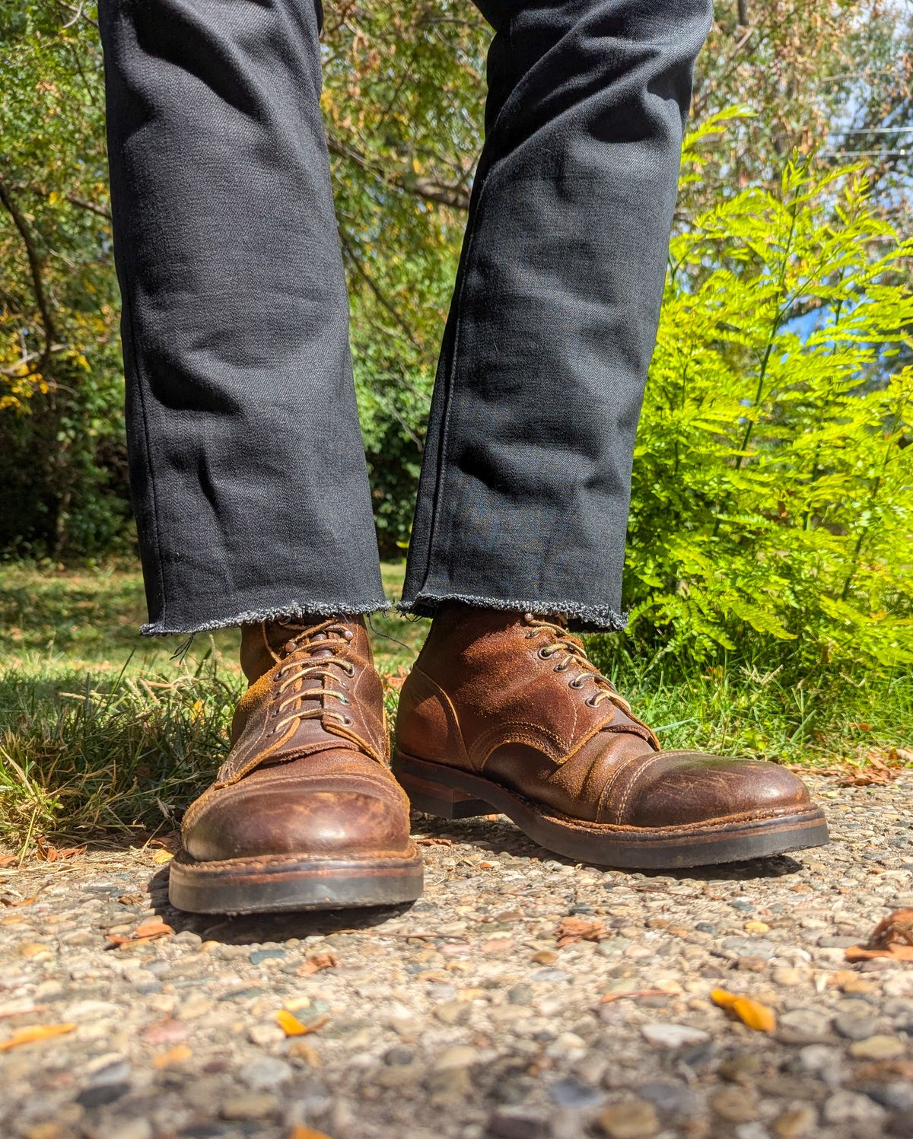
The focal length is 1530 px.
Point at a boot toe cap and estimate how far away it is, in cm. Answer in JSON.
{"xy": [300, 820], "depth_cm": 63.8}
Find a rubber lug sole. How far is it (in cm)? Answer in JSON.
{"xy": [608, 836], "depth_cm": 71.6}
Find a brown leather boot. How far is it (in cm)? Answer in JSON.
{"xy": [574, 754], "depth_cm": 73.6}
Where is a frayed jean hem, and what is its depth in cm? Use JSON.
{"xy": [265, 616], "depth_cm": 72.0}
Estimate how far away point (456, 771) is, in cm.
78.2
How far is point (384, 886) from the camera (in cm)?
63.8
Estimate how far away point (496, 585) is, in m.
0.752
